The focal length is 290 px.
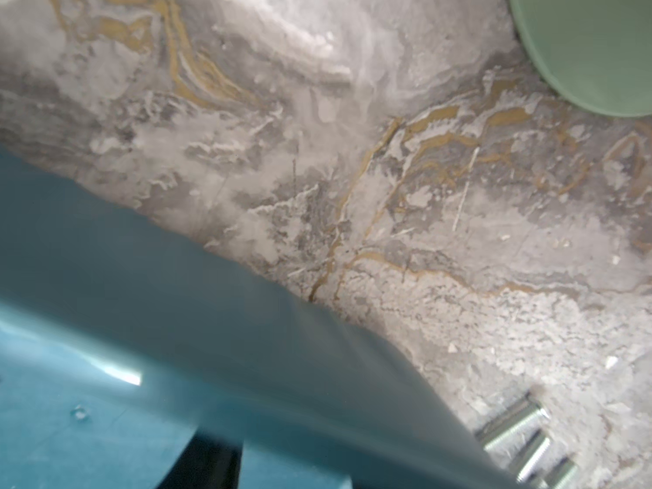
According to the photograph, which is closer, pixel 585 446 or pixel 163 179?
pixel 163 179

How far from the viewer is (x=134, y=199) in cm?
8.1

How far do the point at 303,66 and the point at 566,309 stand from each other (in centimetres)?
13.2

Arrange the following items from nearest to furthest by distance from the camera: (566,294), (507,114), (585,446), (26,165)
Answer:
(26,165) < (507,114) < (566,294) < (585,446)

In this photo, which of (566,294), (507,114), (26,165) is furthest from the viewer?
(566,294)

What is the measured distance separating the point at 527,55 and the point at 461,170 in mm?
36

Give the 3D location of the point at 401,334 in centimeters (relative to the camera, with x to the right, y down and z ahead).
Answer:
(2.7, 3.1, 11.4)

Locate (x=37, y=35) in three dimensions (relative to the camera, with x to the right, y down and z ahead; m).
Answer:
(-0.073, -0.049, 0.065)

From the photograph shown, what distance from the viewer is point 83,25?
0.220 ft

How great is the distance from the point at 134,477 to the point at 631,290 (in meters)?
0.206

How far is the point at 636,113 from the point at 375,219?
0.295 feet

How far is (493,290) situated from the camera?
4.61 inches

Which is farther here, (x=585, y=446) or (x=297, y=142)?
(x=585, y=446)

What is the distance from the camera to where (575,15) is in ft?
0.281

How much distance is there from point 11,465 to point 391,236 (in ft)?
0.492

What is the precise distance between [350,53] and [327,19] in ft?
0.034

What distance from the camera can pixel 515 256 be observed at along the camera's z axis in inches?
4.51

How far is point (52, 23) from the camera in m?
0.065

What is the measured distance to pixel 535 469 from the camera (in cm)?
15.3

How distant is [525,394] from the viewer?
13.7 centimetres

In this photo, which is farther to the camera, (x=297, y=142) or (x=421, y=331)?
(x=421, y=331)

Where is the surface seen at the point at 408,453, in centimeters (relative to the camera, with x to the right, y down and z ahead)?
(1.6, 3.9, 6.1)

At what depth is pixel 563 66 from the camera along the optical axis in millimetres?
92
